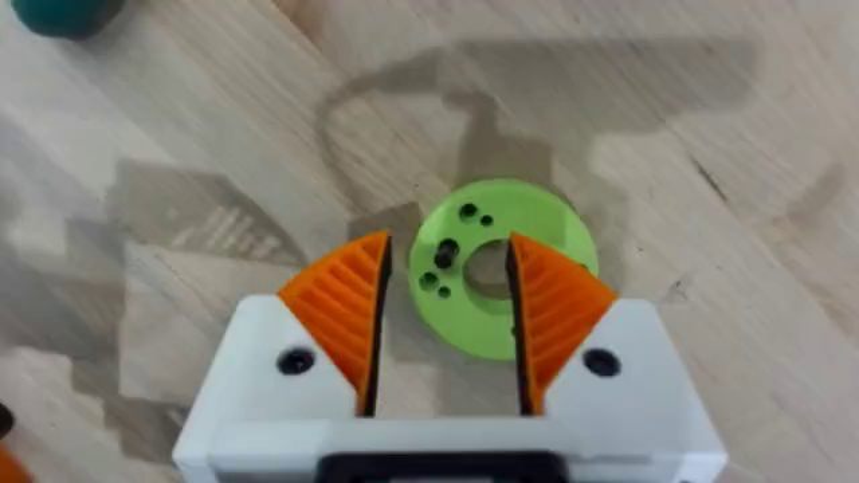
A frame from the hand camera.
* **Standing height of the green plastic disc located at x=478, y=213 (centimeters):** 2.9
